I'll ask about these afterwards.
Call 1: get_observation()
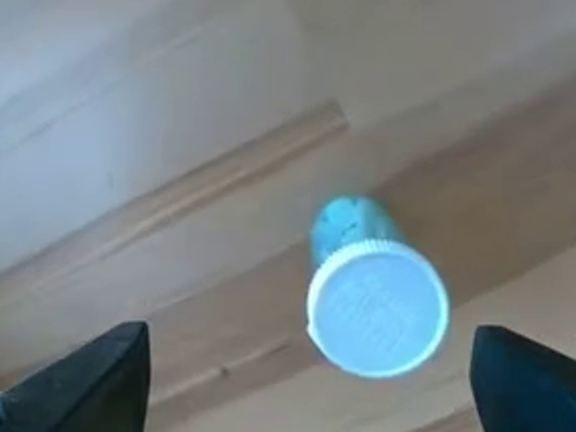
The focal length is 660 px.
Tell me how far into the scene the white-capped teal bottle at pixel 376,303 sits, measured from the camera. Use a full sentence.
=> The distance from the camera to the white-capped teal bottle at pixel 376,303 is 12.2 centimetres.
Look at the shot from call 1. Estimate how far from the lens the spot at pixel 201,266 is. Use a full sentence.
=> The spot at pixel 201,266 is at a depth of 18.6 centimetres.
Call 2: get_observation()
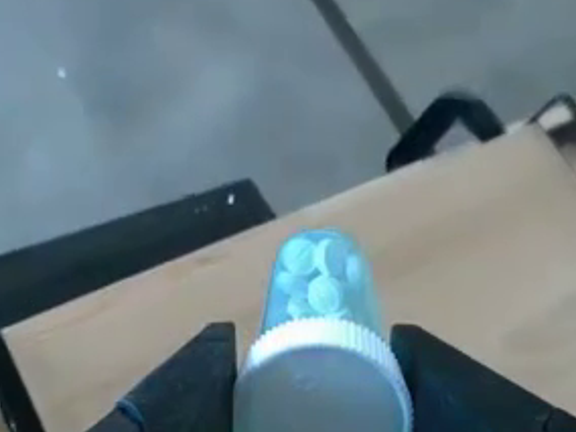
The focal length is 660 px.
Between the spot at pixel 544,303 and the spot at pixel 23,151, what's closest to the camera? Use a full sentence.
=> Looking at the spot at pixel 544,303 and the spot at pixel 23,151, the camera sits closer to the spot at pixel 544,303.
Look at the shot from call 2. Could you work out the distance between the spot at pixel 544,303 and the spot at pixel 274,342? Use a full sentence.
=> The straight-line distance between the spot at pixel 544,303 and the spot at pixel 274,342 is 37.0 centimetres.
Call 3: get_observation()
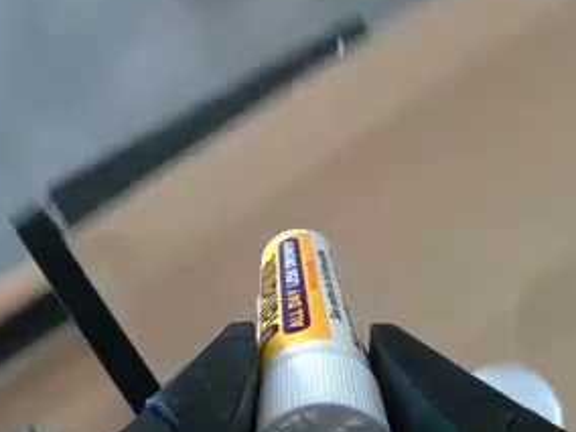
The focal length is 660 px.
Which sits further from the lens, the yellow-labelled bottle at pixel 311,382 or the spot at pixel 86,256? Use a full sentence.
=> Of the spot at pixel 86,256 and the yellow-labelled bottle at pixel 311,382, the more remote from the camera is the spot at pixel 86,256.
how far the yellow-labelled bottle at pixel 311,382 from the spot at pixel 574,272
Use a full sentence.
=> The actual distance between the yellow-labelled bottle at pixel 311,382 and the spot at pixel 574,272 is close to 18.6 centimetres.
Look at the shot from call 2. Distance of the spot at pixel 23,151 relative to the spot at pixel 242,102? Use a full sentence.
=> The actual distance between the spot at pixel 242,102 and the spot at pixel 23,151 is close to 52.9 centimetres.
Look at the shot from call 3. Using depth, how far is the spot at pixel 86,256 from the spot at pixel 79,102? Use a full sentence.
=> The real-world distance between the spot at pixel 86,256 and the spot at pixel 79,102 is approximately 102.9 centimetres.
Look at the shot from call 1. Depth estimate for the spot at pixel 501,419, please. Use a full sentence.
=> The estimated depth of the spot at pixel 501,419 from the camera is 9.6 centimetres.
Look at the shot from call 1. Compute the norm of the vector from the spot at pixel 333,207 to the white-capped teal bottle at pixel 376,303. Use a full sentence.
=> Going straight from the spot at pixel 333,207 to the white-capped teal bottle at pixel 376,303 covers 5.7 centimetres.
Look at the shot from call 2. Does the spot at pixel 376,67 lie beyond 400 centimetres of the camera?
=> no
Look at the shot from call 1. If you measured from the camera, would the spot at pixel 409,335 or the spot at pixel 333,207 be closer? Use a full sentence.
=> Of the spot at pixel 409,335 and the spot at pixel 333,207, the shallower in depth is the spot at pixel 409,335.
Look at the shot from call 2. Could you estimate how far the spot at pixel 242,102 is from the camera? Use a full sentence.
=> From where the picture was taken, the spot at pixel 242,102 is about 162.6 centimetres away.
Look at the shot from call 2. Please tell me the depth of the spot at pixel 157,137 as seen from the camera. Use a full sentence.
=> The camera depth at the spot at pixel 157,137 is 150.8 centimetres.
